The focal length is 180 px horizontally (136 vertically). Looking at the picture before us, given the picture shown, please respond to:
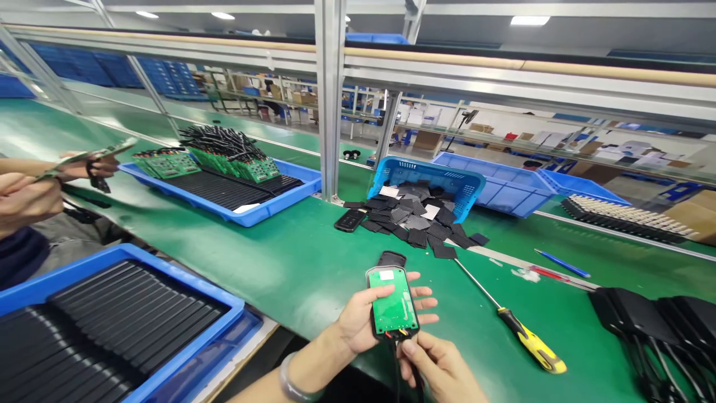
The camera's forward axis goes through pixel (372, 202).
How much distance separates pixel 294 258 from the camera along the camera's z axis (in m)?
0.427

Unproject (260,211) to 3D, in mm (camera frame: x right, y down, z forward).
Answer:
(-306, 32, 488)

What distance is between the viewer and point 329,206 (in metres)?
0.622

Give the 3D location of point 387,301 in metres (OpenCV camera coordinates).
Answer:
(0.021, 0.187, 0.252)

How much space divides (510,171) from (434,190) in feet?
1.697

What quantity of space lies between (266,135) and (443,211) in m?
5.800

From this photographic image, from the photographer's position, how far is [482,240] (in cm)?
57.5

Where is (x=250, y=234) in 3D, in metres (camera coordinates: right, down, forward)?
(-0.329, 0.115, 0.479)

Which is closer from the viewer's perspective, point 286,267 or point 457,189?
point 286,267

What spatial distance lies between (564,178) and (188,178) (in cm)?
220.1

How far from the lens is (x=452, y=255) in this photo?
1.621ft

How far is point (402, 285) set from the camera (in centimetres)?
26.9

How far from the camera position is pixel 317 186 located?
0.657 m

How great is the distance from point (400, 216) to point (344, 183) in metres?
0.372

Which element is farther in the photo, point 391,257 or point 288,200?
point 288,200

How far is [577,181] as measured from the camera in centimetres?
132.2

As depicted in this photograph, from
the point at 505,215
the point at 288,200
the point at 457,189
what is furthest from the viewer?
the point at 505,215

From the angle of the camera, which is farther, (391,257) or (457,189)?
(457,189)

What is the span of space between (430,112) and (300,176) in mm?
3574

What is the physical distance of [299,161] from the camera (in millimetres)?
1028

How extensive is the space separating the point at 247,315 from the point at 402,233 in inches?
17.33

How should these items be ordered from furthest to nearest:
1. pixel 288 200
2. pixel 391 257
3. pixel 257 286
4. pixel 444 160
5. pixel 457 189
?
pixel 444 160
pixel 457 189
pixel 288 200
pixel 391 257
pixel 257 286

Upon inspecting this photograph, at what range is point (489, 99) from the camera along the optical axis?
1.769ft
